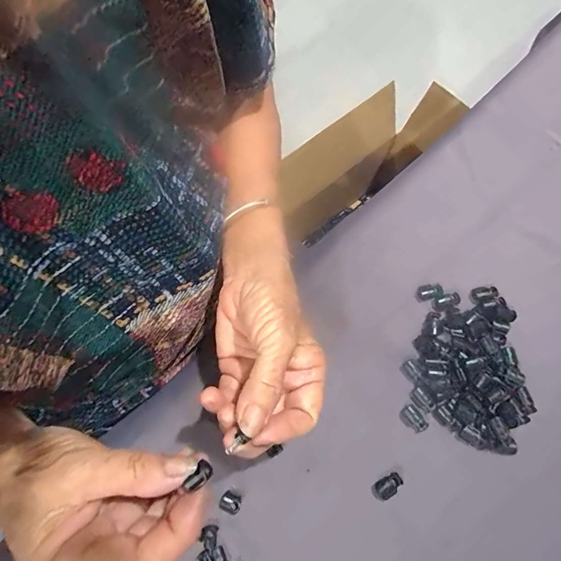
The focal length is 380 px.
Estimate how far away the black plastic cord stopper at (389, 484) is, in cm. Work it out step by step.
Opposite edges: (374, 496), (401, 477)
Real size: about 2.5 cm
Apparent size = sqrt((401 - 374)^2 + (496 - 477)^2) = 33 px
Distance = focal length * real size / apparent size = 380 * 2.5 / 33 = 28.8 cm
